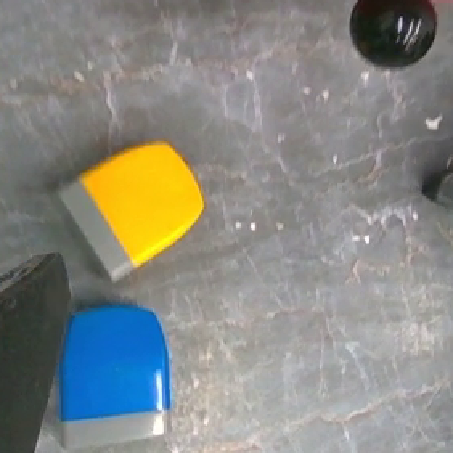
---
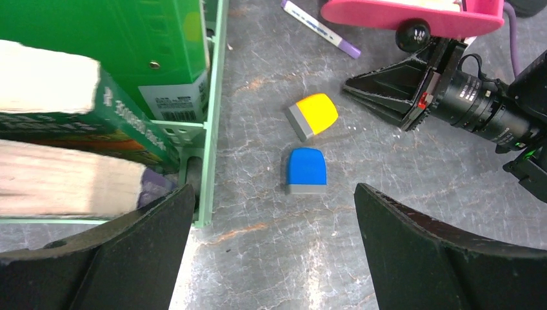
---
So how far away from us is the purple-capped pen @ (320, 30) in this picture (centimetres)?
36.2 cm

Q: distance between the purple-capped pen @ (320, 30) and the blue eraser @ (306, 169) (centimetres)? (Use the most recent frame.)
18.8 cm

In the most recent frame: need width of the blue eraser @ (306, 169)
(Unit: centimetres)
4.5 cm

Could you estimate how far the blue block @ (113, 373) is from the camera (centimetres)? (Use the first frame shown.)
27.0 cm

